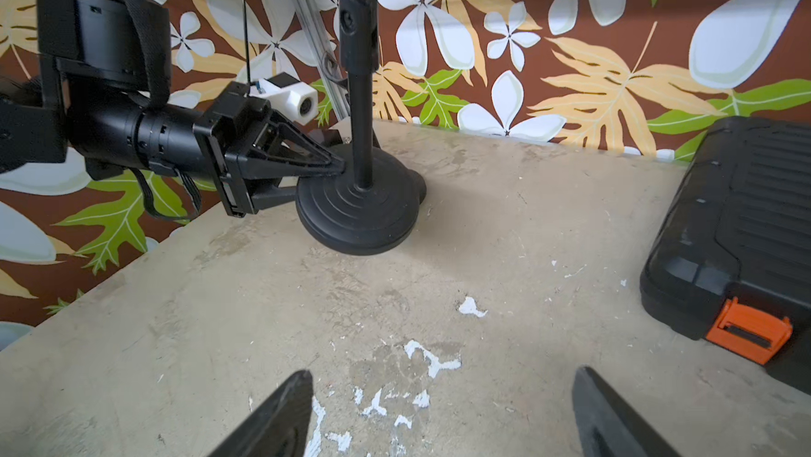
if the hand moves 0.3 metres straight ahead, does it still fall short of the black tool case located at <762, 275>
=> nope
is the black tool case located at <762, 275> on the gripper's right side
=> yep
